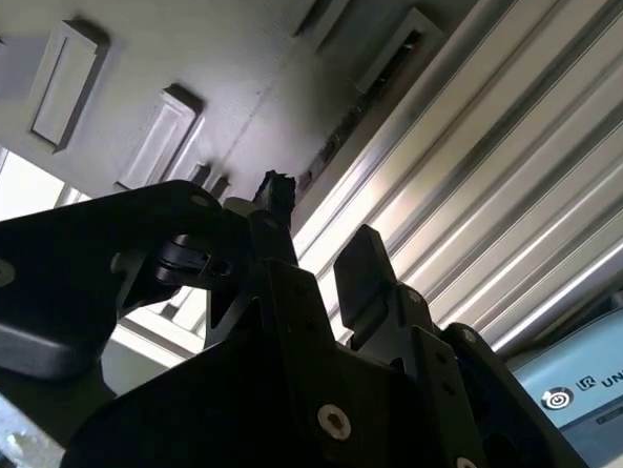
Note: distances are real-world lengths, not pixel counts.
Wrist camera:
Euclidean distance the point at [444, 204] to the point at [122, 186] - 16.5 cm.
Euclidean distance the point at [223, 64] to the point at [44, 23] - 7.8 cm.
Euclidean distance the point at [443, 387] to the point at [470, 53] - 16.0 cm.
